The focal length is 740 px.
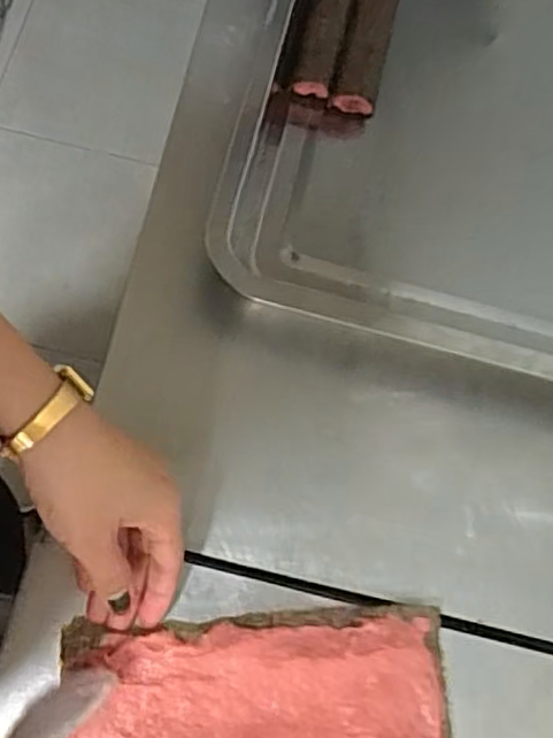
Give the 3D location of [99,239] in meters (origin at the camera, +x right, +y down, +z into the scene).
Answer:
(-0.321, -0.234, 1.284)

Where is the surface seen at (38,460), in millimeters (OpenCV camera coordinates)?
(-105, 39, 318)

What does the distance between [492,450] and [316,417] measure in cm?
10.7

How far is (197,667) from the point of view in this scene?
39.3 centimetres

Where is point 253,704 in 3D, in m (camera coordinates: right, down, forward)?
(-0.014, 0.168, 0.394)

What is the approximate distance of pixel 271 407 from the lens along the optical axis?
1.513 ft

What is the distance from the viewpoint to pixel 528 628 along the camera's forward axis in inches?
17.31

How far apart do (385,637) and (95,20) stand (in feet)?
4.498

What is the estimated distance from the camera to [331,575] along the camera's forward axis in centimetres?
43.5

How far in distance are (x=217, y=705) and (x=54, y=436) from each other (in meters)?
0.172

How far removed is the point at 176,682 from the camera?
391 millimetres

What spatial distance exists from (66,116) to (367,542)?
1.171m

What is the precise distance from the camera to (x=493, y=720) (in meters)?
0.417

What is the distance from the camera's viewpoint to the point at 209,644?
397mm

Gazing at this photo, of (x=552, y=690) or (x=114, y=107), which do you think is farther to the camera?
(x=114, y=107)

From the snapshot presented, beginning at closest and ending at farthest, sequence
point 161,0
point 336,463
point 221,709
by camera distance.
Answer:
point 221,709
point 336,463
point 161,0

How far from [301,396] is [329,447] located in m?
0.039

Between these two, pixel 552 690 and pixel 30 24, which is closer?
pixel 552 690

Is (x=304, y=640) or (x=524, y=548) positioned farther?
(x=524, y=548)

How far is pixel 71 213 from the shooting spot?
1.288m

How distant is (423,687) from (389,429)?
13.5 cm

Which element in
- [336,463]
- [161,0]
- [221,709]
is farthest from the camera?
[161,0]

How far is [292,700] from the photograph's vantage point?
15.66 inches
